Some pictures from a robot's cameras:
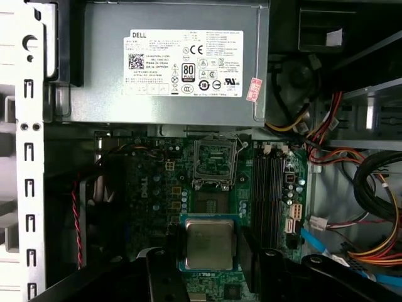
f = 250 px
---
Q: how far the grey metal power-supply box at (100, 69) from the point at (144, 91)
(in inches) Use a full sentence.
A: The vector from the grey metal power-supply box at (100, 69) to the point at (144, 91) has a length of 1.3 inches.
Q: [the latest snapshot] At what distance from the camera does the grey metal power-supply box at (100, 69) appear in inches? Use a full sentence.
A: Seen from the camera, the grey metal power-supply box at (100, 69) lies at a depth of 6.4 inches.
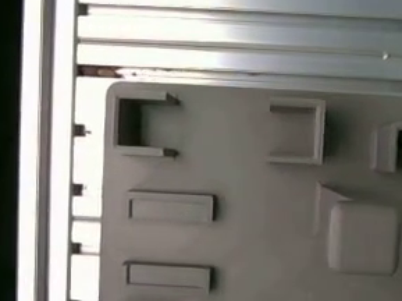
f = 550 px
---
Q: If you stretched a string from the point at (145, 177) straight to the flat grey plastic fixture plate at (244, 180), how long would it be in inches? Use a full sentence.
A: The direct distance between the point at (145, 177) and the flat grey plastic fixture plate at (244, 180) works out to 2.6 inches.
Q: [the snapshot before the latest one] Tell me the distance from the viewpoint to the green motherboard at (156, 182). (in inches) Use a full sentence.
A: The green motherboard at (156, 182) is at a depth of 12.2 inches.
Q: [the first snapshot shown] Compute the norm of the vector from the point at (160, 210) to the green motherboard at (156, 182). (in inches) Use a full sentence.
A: Going straight from the point at (160, 210) to the green motherboard at (156, 182) covers 1.4 inches.
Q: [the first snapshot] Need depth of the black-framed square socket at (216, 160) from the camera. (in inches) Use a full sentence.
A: From the lens, the black-framed square socket at (216, 160) is about 12.1 inches away.
